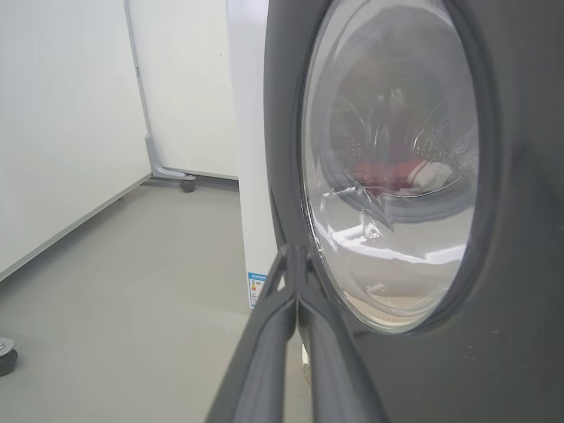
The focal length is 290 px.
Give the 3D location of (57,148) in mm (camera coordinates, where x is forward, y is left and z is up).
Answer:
(800, 611, 172)

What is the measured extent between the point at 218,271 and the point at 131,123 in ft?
2.222

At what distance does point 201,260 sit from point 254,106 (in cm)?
55.4

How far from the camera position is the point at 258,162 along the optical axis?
47.6 centimetres

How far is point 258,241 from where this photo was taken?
564 millimetres

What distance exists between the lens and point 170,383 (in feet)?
1.788

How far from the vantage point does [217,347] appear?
2.001ft

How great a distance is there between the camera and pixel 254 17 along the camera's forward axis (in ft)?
1.212

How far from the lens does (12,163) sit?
2.262 ft

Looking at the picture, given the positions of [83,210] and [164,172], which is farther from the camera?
[164,172]

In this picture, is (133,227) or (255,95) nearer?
(255,95)

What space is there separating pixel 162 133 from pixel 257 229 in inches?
32.27

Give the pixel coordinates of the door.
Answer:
(543, 235)

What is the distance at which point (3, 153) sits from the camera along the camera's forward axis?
667mm

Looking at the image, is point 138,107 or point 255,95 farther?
point 138,107

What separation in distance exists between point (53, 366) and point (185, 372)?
10.19 inches

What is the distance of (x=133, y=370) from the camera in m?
0.566

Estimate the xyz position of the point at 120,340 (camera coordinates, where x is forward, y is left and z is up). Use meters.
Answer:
(0.627, 0.342, -0.274)
